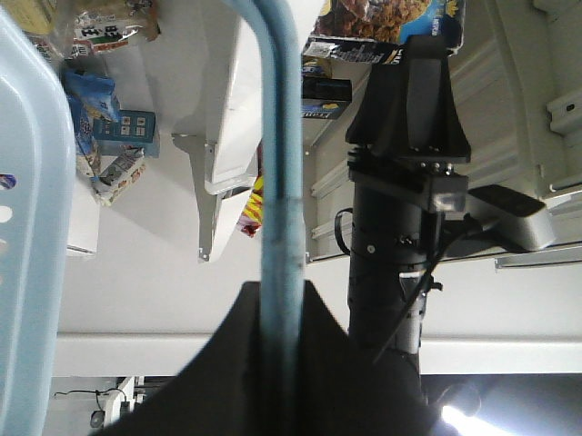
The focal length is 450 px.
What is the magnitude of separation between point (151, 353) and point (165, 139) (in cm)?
61.8

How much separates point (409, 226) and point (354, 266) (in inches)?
2.07

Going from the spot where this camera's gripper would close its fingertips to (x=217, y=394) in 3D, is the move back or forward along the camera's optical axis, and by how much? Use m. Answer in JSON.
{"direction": "back", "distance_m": 0.054}

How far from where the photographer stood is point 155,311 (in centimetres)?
131.7

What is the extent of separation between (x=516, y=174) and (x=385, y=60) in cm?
26.5

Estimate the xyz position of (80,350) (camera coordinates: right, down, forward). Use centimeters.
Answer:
(-55.3, 42.4, 126.2)

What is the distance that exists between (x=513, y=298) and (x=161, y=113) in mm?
1270

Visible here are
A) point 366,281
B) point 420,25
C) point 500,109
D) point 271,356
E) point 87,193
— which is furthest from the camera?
point 87,193

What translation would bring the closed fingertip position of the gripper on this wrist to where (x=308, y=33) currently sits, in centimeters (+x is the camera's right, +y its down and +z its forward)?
(1.2, -9.5, 5.6)

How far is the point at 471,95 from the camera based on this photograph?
22.11 inches

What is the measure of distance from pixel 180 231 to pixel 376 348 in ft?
3.647

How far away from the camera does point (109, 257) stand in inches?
52.31

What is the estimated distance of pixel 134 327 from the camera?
1298 millimetres

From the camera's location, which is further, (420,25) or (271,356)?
(420,25)

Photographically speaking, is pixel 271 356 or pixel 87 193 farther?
pixel 87 193

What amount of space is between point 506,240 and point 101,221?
1.236 meters

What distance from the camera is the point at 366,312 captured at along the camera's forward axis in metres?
0.333

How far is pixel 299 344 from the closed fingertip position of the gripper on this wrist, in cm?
3.6

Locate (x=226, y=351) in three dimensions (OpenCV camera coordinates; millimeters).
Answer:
(-9, 27, 80)

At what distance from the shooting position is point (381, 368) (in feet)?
1.079

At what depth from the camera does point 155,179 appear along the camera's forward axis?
140.1 centimetres

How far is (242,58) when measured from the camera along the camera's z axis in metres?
0.176

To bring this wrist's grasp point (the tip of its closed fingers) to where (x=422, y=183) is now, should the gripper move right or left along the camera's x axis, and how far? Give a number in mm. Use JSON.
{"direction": "right", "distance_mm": 91}

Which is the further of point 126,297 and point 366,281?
point 126,297

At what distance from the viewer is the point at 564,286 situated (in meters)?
1.547

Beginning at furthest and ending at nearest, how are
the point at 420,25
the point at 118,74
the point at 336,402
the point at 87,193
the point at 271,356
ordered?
the point at 87,193 → the point at 118,74 → the point at 420,25 → the point at 271,356 → the point at 336,402

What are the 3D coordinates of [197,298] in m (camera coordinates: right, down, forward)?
(-0.242, 0.299, 1.344)
